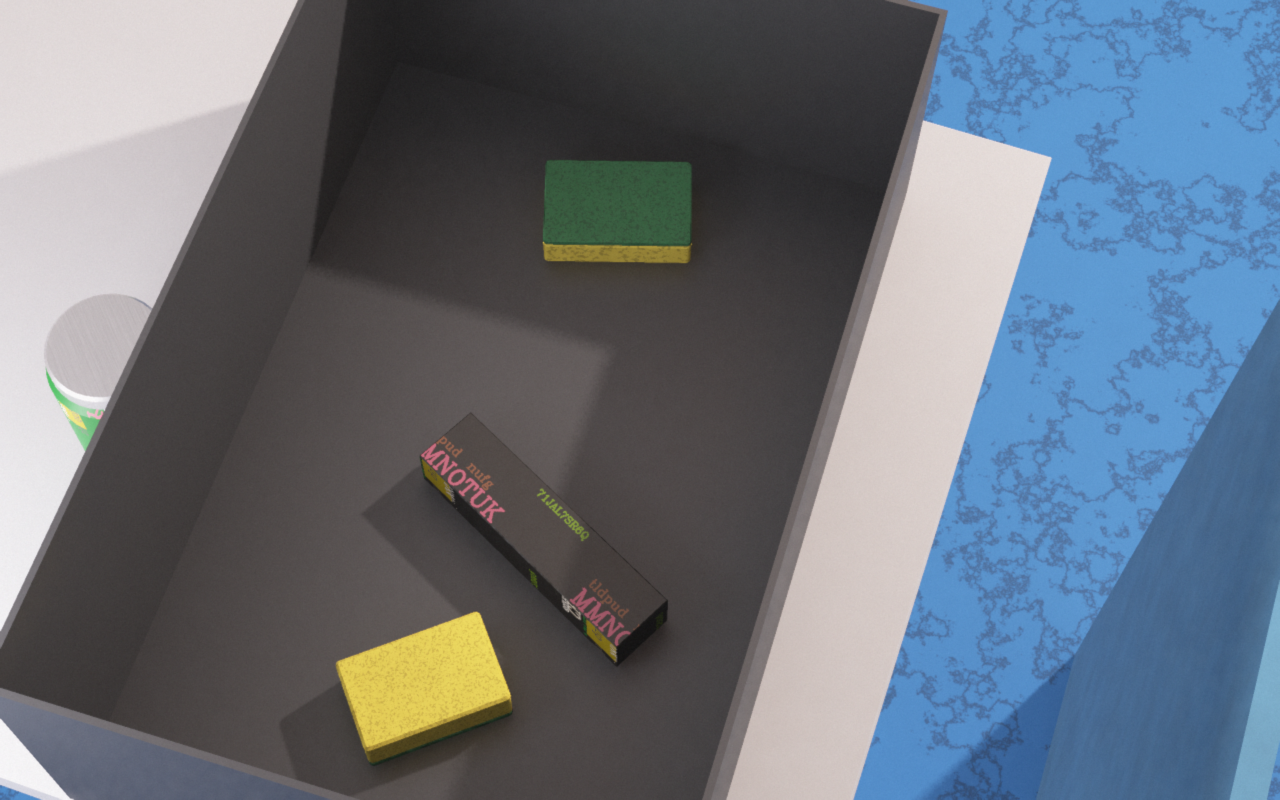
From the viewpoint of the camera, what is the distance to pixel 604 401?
146.2cm

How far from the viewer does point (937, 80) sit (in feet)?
8.93

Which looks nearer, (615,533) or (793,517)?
(793,517)

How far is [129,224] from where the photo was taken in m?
1.53

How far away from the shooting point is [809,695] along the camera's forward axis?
137.2cm

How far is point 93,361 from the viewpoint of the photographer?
130.9 centimetres

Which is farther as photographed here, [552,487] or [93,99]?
[93,99]

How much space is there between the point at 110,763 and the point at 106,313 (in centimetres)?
29.0

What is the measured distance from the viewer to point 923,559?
55.68 inches

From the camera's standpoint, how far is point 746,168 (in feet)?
5.08

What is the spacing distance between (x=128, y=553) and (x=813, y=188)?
56.2 centimetres

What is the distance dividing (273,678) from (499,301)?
314 millimetres

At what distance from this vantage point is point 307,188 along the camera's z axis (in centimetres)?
145.7

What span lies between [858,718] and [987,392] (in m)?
1.21

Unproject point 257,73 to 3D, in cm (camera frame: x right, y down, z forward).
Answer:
(-28.9, -24.7, 158.6)

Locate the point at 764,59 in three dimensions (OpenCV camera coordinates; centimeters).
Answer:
(8.6, -23.4, 144.4)

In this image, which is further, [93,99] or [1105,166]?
[1105,166]
